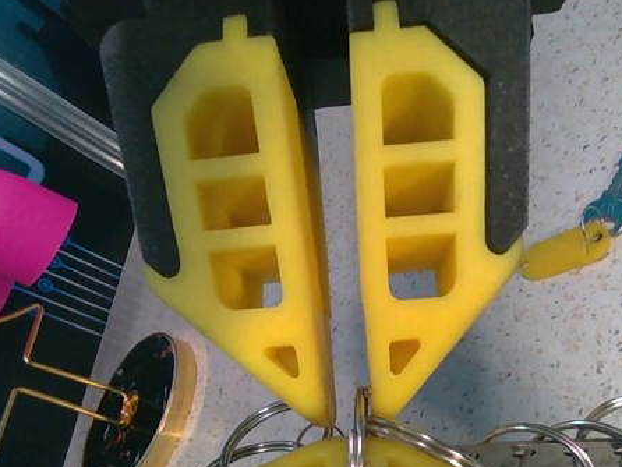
### Between point (59, 140) and point (389, 248), how far is it? Report lengths in cm. Leave out the unit.
82.5

### From this vantage point, how far off is point (218, 163)? Report lengths in cm. Leave out the unit.
8.4

### For this image, determine the depth of point (465, 52). Report lengths in cm. Leave out the unit.
7.7

### Who is nearer to the camera, point (527, 6) or point (59, 140)?
point (527, 6)

### the depth at point (486, 382)? Report lengths in cm. Leave out the unit.
26.5

### Which is nearest the camera out of point (389, 248) and point (165, 356)?
point (389, 248)

### I need the actual distance from point (218, 163) to point (486, 382), not the on-screen one. Report lengths in cm. Leave out the unit.
22.6

